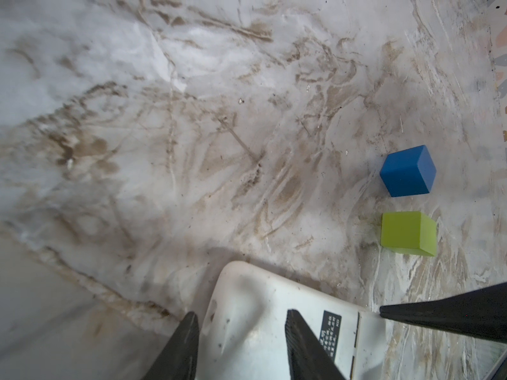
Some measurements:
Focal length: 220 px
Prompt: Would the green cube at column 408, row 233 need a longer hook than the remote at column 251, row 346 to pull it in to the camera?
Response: yes

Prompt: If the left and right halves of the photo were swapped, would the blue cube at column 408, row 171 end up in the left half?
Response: yes

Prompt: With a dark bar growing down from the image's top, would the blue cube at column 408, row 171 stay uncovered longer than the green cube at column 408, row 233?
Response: no

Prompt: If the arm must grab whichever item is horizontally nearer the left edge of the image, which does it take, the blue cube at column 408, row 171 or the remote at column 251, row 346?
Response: the remote

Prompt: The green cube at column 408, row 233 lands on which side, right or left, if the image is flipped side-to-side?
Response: left

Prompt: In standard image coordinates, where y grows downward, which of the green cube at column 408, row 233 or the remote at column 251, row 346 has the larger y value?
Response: the remote

